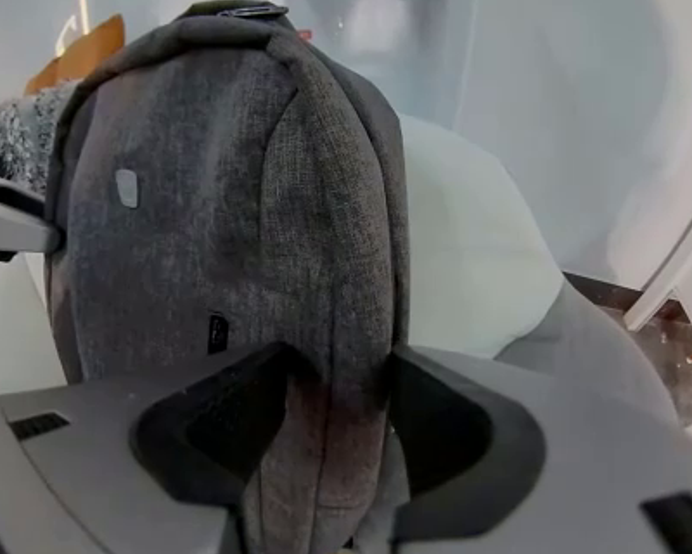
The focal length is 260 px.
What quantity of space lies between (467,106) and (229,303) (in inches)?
21.38

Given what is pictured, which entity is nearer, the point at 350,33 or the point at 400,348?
the point at 400,348

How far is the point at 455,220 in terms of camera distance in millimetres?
149

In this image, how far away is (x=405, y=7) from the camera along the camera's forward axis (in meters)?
0.159

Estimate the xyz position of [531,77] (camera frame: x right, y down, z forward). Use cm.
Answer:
(35.5, -34.5, 33.2)

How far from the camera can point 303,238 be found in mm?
96

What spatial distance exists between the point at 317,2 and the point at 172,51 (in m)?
0.204

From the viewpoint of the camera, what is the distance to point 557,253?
0.571m

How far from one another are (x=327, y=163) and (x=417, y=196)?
8.3cm

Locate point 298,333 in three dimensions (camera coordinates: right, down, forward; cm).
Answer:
(-1.8, 2.2, 10.4)

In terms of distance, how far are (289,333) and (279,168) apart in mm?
65

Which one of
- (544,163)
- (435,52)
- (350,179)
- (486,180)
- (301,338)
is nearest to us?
(350,179)

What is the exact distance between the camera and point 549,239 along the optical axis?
55.4 cm

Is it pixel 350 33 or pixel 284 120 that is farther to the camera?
pixel 350 33

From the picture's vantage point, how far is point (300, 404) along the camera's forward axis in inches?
4.28

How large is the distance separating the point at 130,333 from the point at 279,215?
0.104m

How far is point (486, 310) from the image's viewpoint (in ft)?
0.500

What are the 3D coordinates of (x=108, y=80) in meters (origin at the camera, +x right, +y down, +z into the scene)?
(-0.154, -0.115, 0.098)

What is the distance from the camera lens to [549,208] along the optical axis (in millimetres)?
501

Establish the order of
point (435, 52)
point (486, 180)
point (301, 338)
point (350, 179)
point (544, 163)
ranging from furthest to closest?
point (544, 163)
point (435, 52)
point (486, 180)
point (301, 338)
point (350, 179)

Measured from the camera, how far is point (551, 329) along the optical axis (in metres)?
0.150

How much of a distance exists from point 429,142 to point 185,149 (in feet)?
0.497
